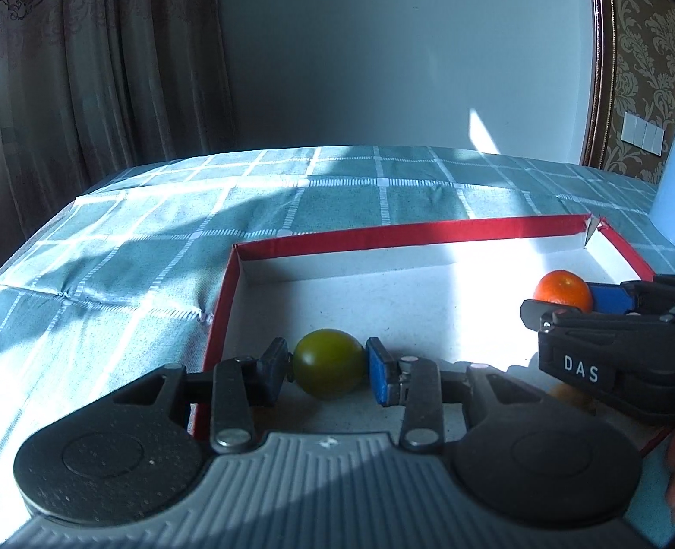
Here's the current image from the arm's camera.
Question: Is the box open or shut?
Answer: Open at the top

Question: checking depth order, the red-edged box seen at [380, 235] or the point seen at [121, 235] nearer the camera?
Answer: The red-edged box

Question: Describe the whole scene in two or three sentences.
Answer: A black gripper holds a round green fruit over a shallow white box with red edges, while a second gripper at the right is beside a small orange-red fruit. The box sits on a blue-green cloth with white lines, lit by patches of sunlight. Behind it are a curtain, a plain pale wall and a strip of patterned wallpaper.

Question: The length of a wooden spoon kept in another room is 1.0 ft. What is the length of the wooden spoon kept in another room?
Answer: 1.0 ft

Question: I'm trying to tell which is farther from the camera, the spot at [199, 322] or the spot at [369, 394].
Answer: The spot at [199, 322]

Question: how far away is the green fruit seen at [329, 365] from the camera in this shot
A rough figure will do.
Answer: 5 inches

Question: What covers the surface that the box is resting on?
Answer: It is covered by a blue-green cloth with a white checked pattern.

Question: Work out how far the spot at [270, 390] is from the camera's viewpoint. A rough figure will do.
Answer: 4 inches

